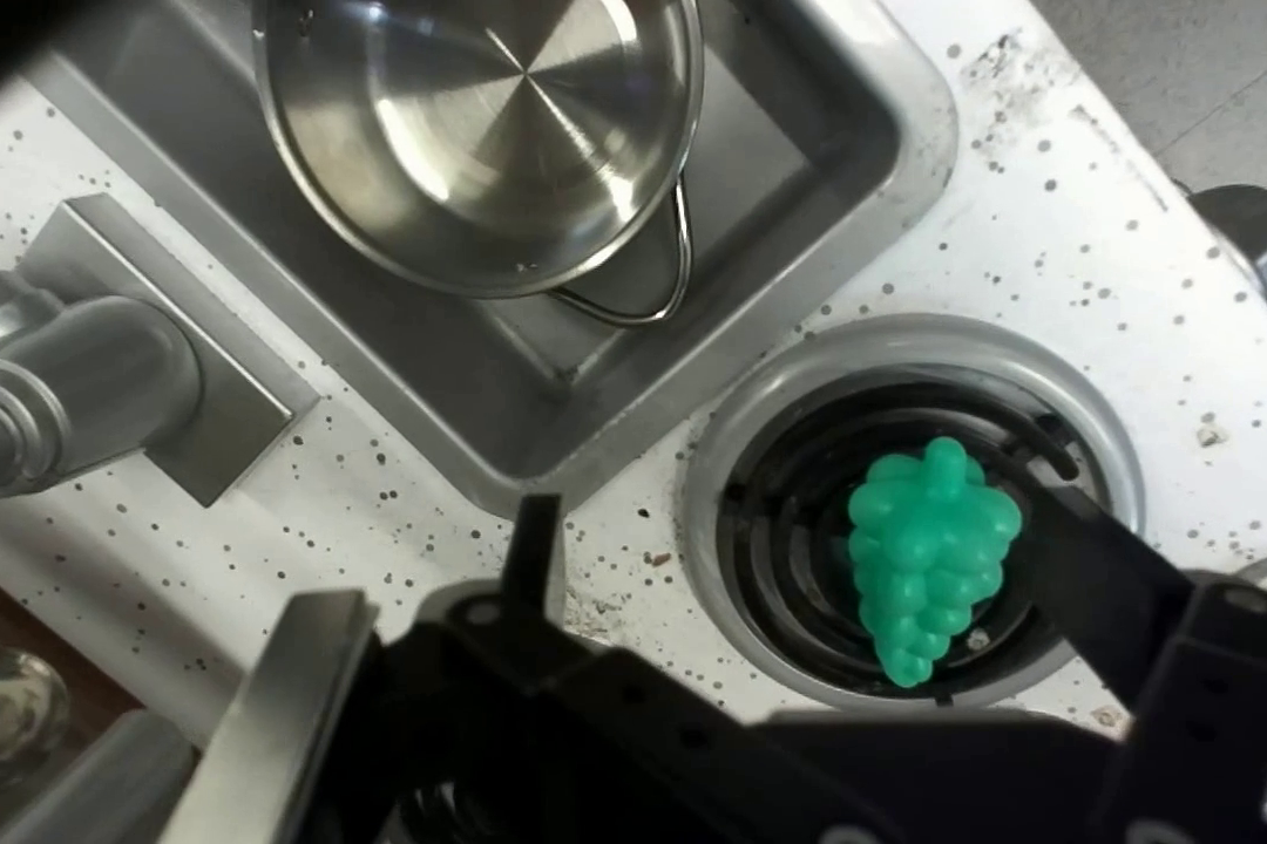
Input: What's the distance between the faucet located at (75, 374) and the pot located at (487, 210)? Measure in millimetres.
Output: 125 millimetres
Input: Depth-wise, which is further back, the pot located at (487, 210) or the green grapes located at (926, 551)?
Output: the pot
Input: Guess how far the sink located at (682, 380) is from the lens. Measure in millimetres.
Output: 254 millimetres
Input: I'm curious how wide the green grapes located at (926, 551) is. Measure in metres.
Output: 0.040 metres
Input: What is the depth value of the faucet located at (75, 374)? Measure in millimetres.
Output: 221 millimetres
